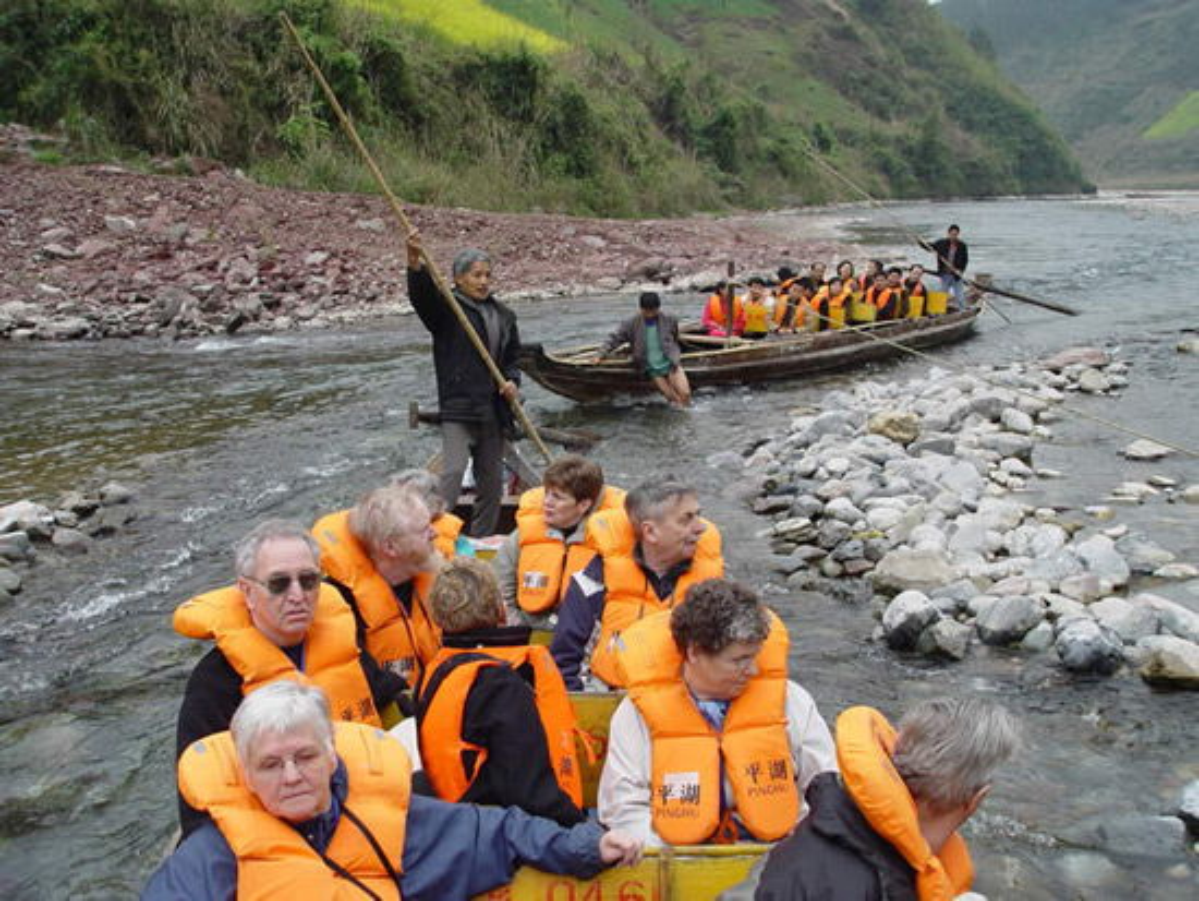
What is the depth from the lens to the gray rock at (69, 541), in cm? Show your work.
Opposite edges: (51, 538), (91, 541)
Actual size parallel to the image plane ≈ 31.3 cm
Size in pixels = √((91 − 51)² + (541 − 538)²) = 40 px
Focal length ≈ 1060 px
Depth = focal length × actual size / size in pixels = 1060 × 31.3 / 40 = 829.5 cm
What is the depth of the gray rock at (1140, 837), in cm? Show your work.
Opposite edges: (1101, 837), (1189, 837)
Actual size parallel to the image plane ≈ 37.2 cm
Size in pixels = 1189 − 1101 = 88 px
Depth = focal length × actual size / size in pixels = 1060 × 37.2 / 88 = 448.1 cm
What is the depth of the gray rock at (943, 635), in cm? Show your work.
Opposite edges: (916, 641), (971, 641)
Actual size parallel to the image plane ≈ 32.1 cm
Size in pixels = 971 − 916 = 55 px
Depth = focal length × actual size / size in pixels = 1060 × 32.1 / 55 = 618.7 cm
